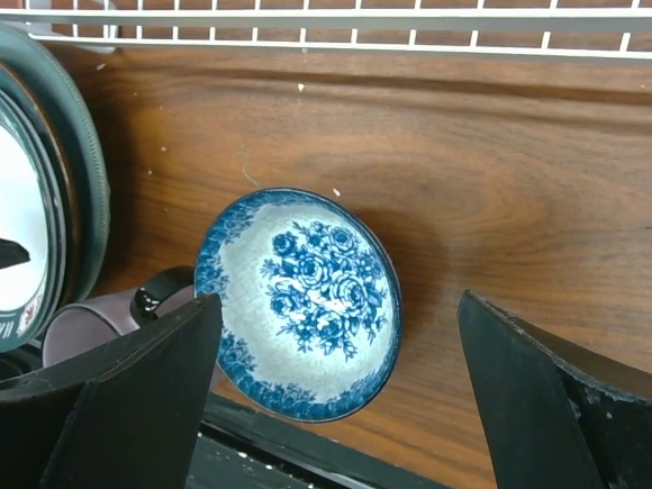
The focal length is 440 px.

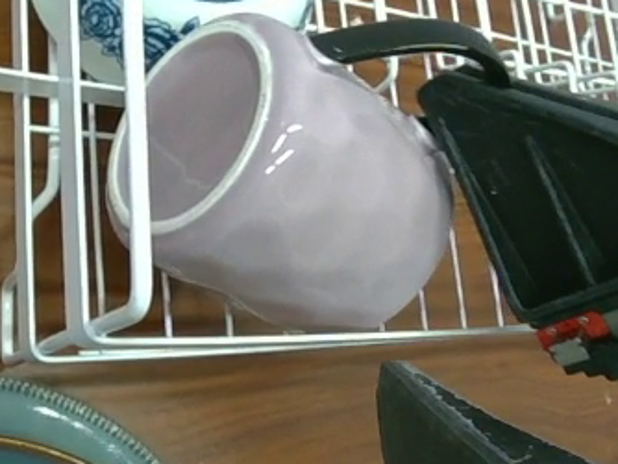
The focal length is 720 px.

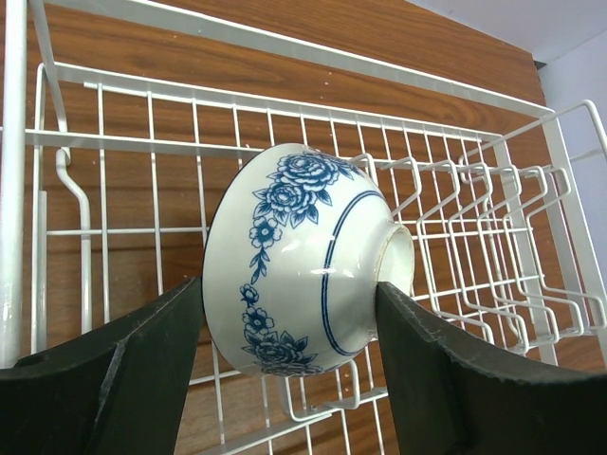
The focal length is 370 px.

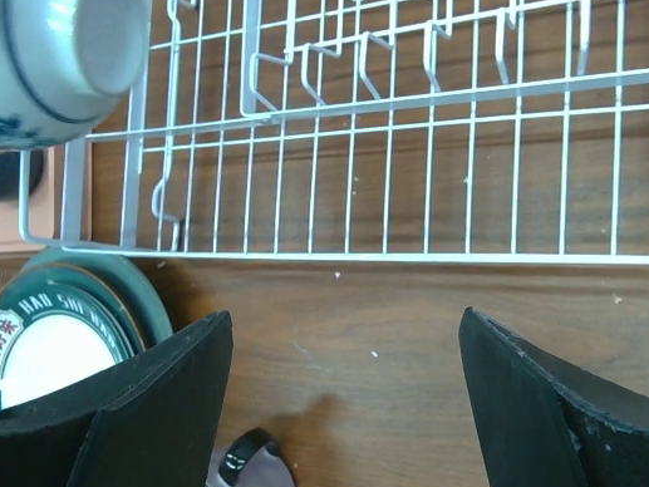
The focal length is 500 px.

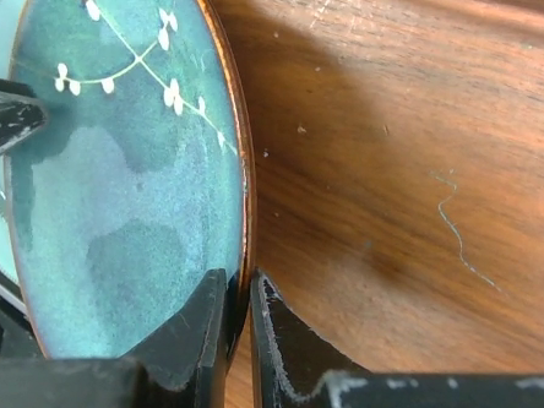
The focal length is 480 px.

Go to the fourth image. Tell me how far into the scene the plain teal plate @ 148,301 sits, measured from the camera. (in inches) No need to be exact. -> 16 inches.
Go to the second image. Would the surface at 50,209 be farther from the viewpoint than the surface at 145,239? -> Yes.
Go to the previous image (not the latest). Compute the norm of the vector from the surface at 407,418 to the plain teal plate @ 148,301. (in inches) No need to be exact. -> 9 inches.
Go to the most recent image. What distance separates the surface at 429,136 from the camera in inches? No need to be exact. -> 8 inches.
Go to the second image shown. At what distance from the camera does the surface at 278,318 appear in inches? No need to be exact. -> 9 inches.
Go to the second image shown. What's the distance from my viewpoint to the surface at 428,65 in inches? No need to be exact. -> 17 inches.
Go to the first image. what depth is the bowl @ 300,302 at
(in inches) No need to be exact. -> 10 inches.
